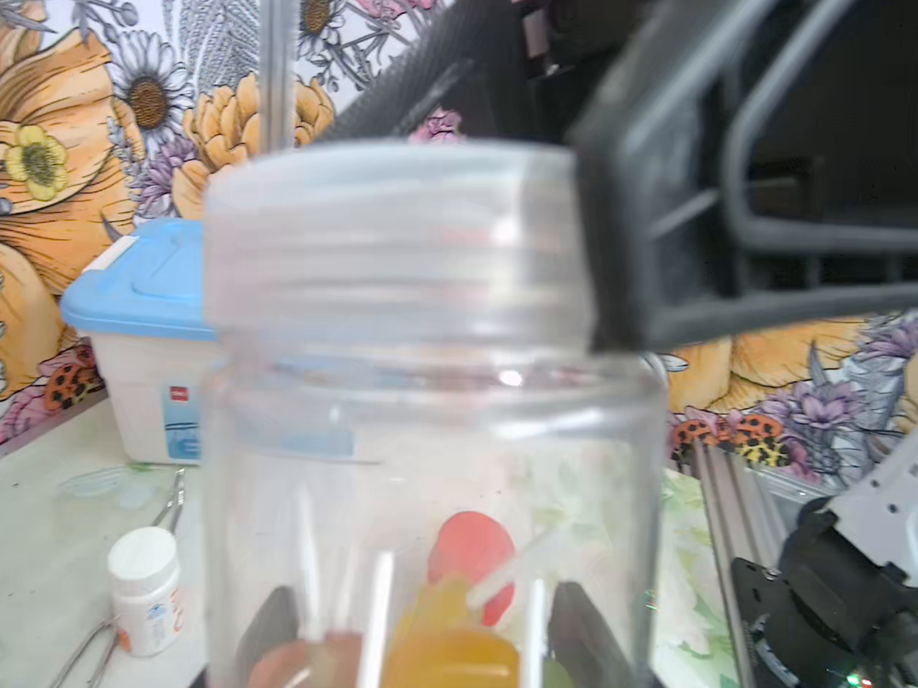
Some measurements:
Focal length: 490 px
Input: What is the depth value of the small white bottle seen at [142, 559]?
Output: 33.9 cm.
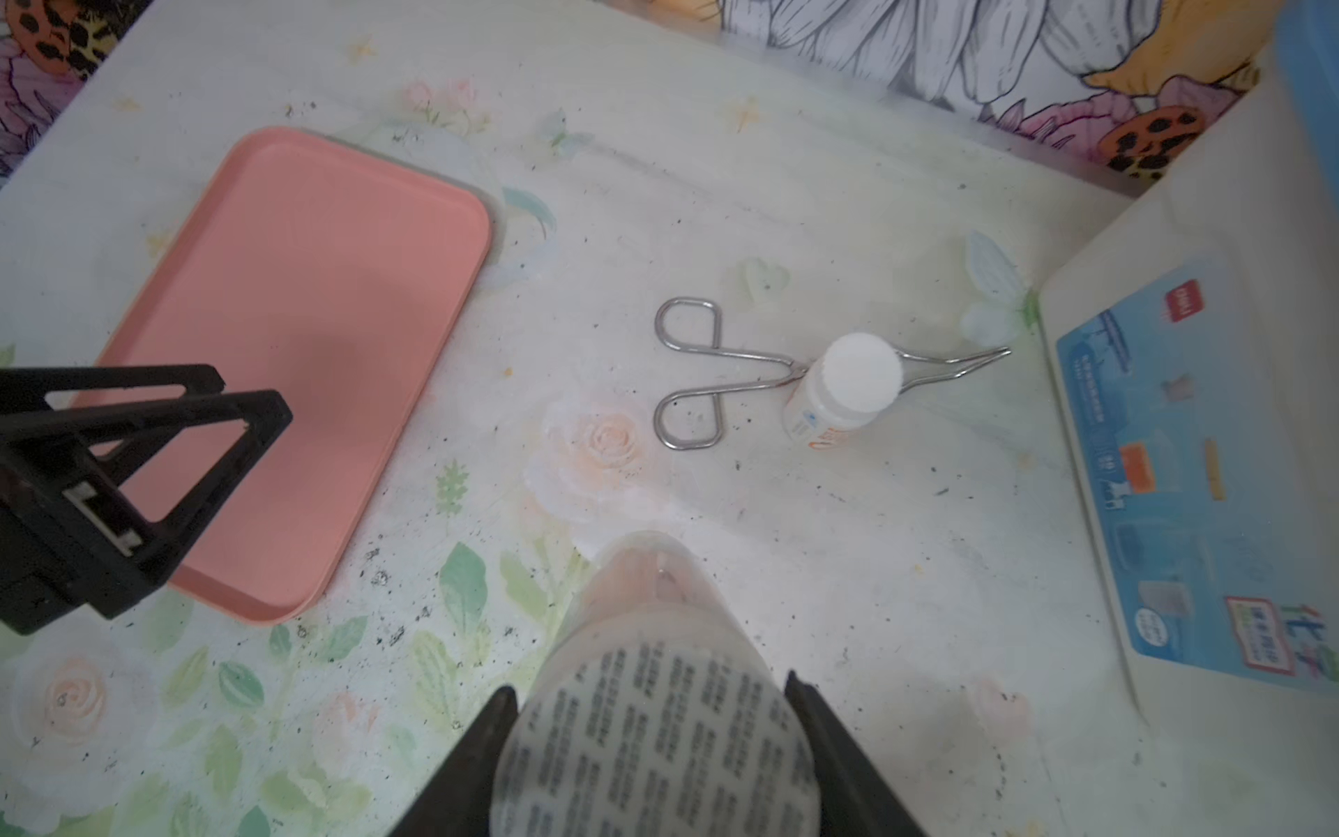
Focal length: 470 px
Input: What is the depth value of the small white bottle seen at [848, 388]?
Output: 24.3 cm.
